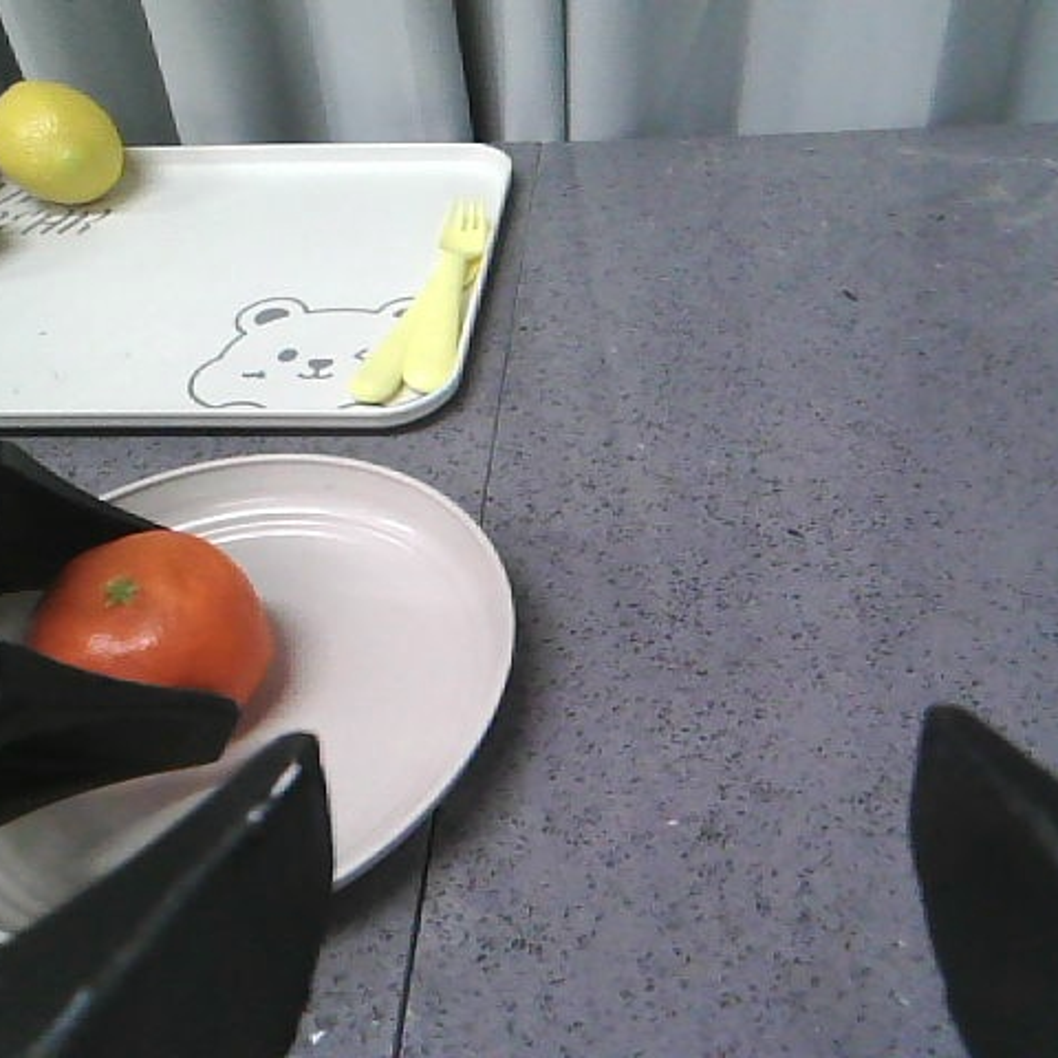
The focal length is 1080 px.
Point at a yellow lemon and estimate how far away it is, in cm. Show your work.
Pixel: (54, 142)
Endpoints: (26, 187), (85, 94)
Size in the image = √((85 - 26)² + (187 - 94)²) = 110 px
Actual size ≈ 6.2 cm
Distance from the camera = focal length × actual size / size in the image = 1080 × 6.2 / 110 = 60.9 cm
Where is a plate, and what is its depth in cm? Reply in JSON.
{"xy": [382, 585], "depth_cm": 39.7}
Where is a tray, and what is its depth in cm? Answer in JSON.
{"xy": [219, 296], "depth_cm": 55.6}
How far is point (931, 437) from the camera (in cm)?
45.3
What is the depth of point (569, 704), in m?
0.36
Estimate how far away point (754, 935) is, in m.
0.30
